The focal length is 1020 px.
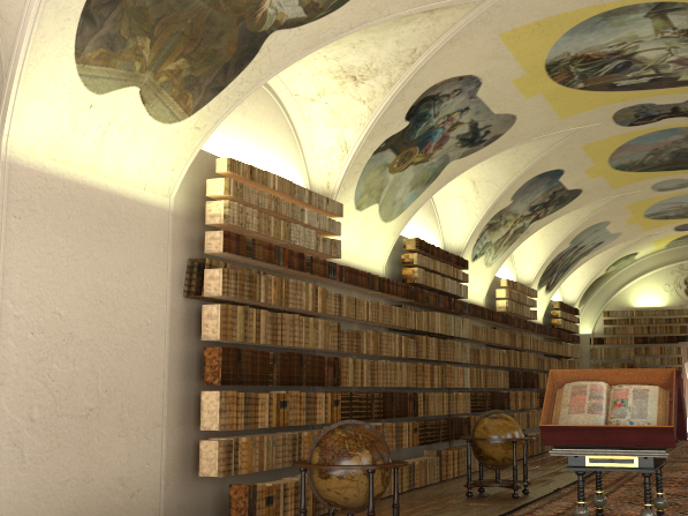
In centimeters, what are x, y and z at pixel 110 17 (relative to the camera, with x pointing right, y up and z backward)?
(-244, 250, -1066)

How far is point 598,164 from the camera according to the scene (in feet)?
81.1

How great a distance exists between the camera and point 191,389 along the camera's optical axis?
1356 centimetres

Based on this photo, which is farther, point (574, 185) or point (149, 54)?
point (574, 185)

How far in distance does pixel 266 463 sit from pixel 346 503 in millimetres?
3224

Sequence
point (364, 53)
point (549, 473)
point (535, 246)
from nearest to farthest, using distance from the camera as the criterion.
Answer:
point (364, 53) < point (549, 473) < point (535, 246)

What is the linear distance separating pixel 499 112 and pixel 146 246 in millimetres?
8731

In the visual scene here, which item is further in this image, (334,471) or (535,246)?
(535,246)

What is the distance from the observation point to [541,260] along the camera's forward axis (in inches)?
1232

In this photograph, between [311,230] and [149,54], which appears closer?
[149,54]

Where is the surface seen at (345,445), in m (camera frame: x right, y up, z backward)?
(0.02, -1.99, -11.01)

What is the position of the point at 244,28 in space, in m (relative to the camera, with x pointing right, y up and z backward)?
(-1.20, 2.78, -12.35)

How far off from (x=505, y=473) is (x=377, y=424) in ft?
16.0

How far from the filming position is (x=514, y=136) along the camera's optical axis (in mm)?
20582

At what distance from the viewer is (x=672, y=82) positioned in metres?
19.0

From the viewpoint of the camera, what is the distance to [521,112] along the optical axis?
19399mm

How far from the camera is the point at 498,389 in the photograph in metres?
29.0

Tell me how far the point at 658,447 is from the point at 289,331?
6574 mm

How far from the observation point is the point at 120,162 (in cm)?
1199

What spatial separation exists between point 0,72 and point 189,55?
2.48m

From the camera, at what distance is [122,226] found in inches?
476

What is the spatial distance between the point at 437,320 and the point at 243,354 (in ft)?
28.6

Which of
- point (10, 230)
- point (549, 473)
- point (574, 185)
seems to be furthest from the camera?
point (574, 185)
